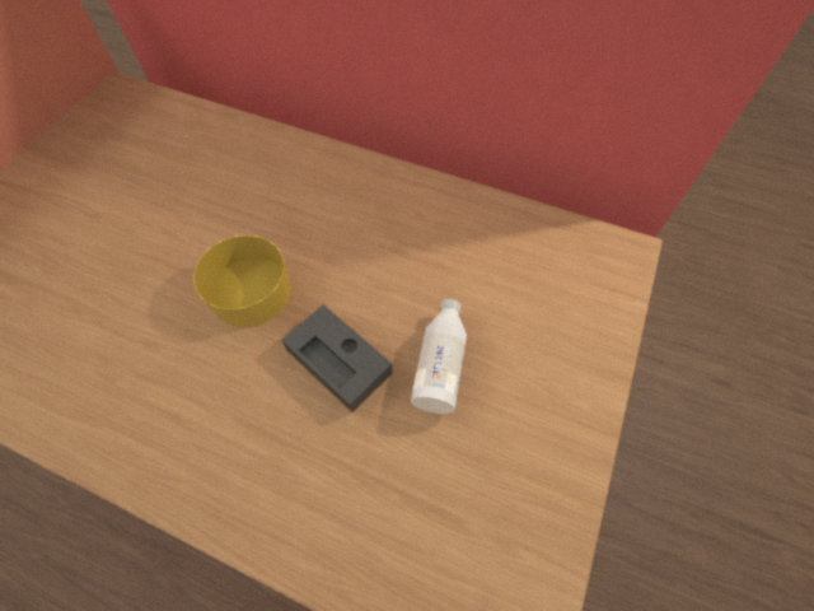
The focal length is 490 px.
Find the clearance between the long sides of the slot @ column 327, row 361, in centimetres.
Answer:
around 3.3 centimeters
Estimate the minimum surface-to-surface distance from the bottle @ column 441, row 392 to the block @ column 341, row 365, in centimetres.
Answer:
around 3.7 centimeters
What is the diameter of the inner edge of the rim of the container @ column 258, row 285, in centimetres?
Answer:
around 13.4 centimeters
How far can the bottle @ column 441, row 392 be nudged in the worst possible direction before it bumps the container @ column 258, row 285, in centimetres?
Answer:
around 22.9 centimeters
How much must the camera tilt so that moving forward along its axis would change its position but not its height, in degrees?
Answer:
around 60 deg
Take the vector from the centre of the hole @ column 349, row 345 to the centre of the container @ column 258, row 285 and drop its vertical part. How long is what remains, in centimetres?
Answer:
around 20.7 centimeters
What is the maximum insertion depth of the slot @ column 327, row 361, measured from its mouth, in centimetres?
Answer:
around 1.3 centimeters
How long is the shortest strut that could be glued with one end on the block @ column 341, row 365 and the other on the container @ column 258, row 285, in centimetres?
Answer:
around 5.7 centimeters
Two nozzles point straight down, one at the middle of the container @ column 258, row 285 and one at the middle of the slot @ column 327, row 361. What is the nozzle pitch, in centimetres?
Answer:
around 19.9 centimeters
